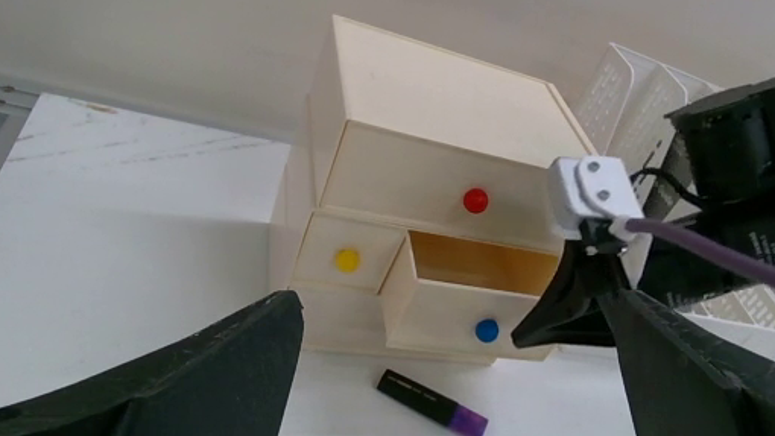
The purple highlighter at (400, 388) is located 40.2cm from the end effector's fingertips.
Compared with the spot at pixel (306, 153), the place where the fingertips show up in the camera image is lower.
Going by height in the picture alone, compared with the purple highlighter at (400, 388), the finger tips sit higher.
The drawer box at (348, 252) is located 32.4cm from the end effector's fingertips.
